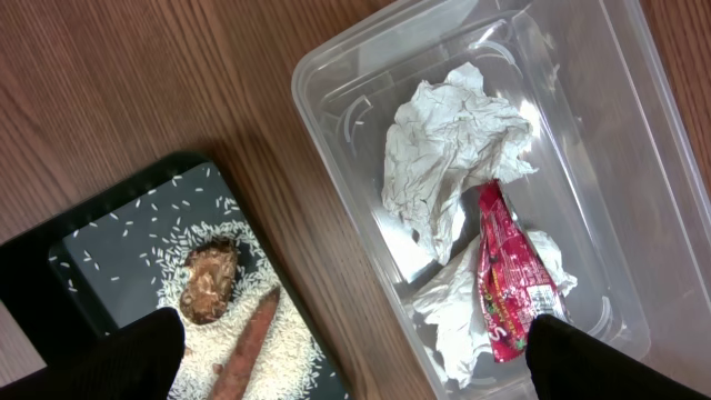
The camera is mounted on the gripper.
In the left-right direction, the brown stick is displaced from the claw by 93mm to the left.
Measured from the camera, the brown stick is 288mm away.
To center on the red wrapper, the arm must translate right.
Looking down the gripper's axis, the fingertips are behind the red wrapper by 144mm.
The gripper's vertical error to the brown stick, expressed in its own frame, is 169mm down.
